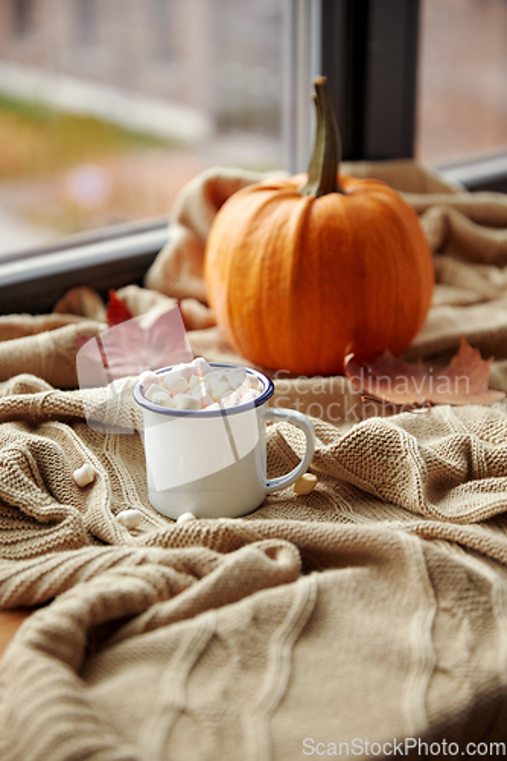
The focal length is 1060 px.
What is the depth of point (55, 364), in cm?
79.3
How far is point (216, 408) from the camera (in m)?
0.624
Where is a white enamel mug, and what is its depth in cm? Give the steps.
Location: (215, 454)
Opposite edges: (146, 466), (314, 437)
Apparent size = sqrt((314 - 146)^2 + (466 - 437)^2) = 170 px
True size ≈ 10.2 cm
Depth = focal length * true size / apparent size = 1060 * 10.2 / 170 = 63.6 cm
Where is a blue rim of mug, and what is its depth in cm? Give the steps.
Location: (203, 411)
Opposite edges: (134, 401), (273, 390)
Apparent size = sqrt((273 - 134)^2 + (401 - 390)^2) = 139 px
True size ≈ 8.6 cm
Depth = focal length * true size / apparent size = 1060 * 8.6 / 139 = 65.6 cm
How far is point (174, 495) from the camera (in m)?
0.648
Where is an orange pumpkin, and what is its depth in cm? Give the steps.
Location: (317, 264)
Opposite edges: (280, 367), (323, 78)
Apparent size = sqrt((323 - 280)^2 + (367 - 78)^2) = 292 px
True size ≈ 22.3 cm
Depth = focal length * true size / apparent size = 1060 * 22.3 / 292 = 81.0 cm
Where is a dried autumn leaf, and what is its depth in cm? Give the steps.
Location: (424, 382)
Opposite edges: (347, 376), (504, 394)
Apparent size = sqrt((504 - 347)^2 + (394 - 376)^2) = 158 px
True size ≈ 12.2 cm
Depth = focal length * true size / apparent size = 1060 * 12.2 / 158 = 81.8 cm
